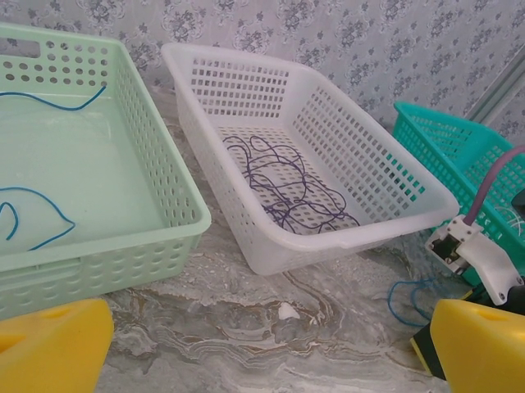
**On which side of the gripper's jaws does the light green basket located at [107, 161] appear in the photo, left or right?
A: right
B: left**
B

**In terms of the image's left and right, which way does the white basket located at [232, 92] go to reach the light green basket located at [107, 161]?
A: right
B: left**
B

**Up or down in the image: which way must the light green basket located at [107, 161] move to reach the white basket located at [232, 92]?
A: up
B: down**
A

